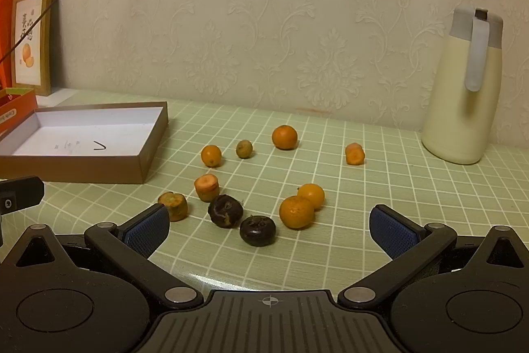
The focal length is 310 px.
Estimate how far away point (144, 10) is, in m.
0.657
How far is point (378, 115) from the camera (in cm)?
63.0
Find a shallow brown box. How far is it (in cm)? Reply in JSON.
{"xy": [110, 143], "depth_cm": 50.3}
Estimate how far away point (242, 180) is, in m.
0.432
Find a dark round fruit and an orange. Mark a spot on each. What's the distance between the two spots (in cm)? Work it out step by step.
Dark round fruit: pixel (258, 229), depth ≈ 31.3 cm
Orange: pixel (296, 211), depth ≈ 33.2 cm
Offset across the image ≈ 4.5 cm
Depth offset = 33.2 - 31.3 = 1.9 cm
Distance = √(offset across the image² + depth offset²) = √(4.5² + 1.9²) = 4.9 cm
